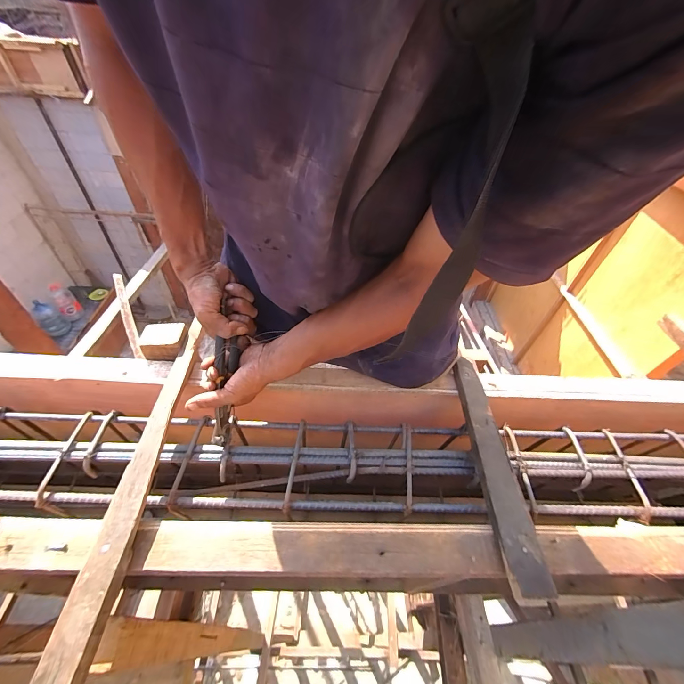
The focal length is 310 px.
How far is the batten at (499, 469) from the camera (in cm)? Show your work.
Edge pixels: (456, 364), (539, 605)
Physical size ≈ 38.0 cm
Size in pixels = √((539 − 456)² + (605 − 364)²) = 255 px
Distance from the camera = focal length × physical size ÷ size in pixels = 310 × 38.0 ÷ 255 = 46.2 cm
